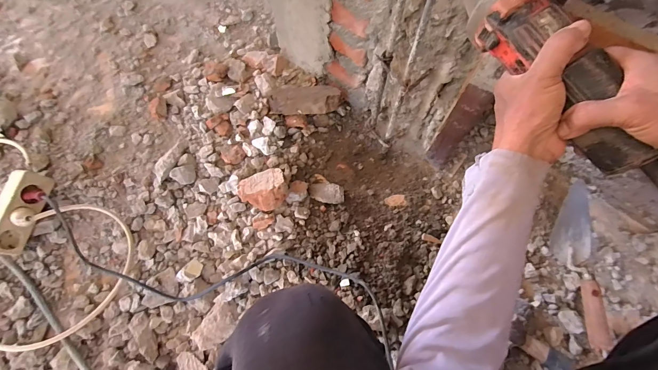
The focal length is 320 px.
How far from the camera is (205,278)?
2.008 ft

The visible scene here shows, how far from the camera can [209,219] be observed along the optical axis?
0.644m

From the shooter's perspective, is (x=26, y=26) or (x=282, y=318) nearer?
(x=282, y=318)

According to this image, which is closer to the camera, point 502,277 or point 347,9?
point 502,277

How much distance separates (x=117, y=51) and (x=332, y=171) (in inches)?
25.64

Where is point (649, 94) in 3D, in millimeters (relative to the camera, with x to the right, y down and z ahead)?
(236, -67, 237)

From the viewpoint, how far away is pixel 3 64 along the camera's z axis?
2.670ft

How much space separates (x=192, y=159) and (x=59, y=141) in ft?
1.026

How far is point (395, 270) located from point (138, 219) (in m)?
0.522

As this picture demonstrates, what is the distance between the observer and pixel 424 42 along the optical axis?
0.506m

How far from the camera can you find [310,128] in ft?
2.348

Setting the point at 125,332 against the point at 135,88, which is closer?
the point at 125,332

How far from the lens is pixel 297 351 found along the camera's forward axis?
237 mm

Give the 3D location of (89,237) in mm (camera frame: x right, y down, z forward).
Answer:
(-491, 108, 661)

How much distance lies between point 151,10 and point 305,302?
0.971 m

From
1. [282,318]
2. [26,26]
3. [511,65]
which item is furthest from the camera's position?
[26,26]

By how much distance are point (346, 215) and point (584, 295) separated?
0.459 metres

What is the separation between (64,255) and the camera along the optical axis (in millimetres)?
643

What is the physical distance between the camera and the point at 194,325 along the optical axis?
57.9 cm

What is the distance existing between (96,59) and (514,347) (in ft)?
3.741

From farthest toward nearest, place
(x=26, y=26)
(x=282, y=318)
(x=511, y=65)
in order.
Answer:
1. (x=26, y=26)
2. (x=511, y=65)
3. (x=282, y=318)

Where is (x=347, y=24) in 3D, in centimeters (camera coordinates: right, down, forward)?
(3.4, -29.2, 58.5)

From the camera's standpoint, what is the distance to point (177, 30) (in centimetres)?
86.9
